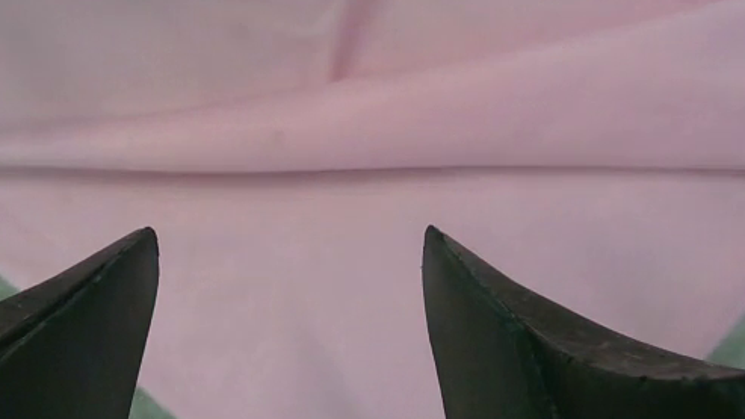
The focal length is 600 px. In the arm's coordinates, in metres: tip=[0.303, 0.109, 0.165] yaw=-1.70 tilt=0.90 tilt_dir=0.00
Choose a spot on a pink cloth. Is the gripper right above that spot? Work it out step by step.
Pink cloth: at (284, 38)
Where the gripper would land: (350, 212)
Error right in the picture ≈ -0.034 m
Error up in the picture ≈ 0.089 m
Picture right, in the arm's axes = (cos(yaw), sin(yaw)) = (cos(-1.70), sin(-1.70)) = (-0.129, -0.992)
Picture up, in the arm's axes = (-sin(yaw), cos(yaw)) = (0.992, -0.129)
Move = error right × picture right + error up × picture up = -0.034 × (-0.129, -0.992) + 0.089 × (0.992, -0.129) = (0.093, 0.022) m
New position = tip + move = (0.303, 0.109) + (0.093, 0.022) = (0.396, 0.131) m
Length of the move = √(0.093² + 0.022²) = 0.096 m
Lined up (within 0.02 m)? 0.096 ≥ 0.02, so no
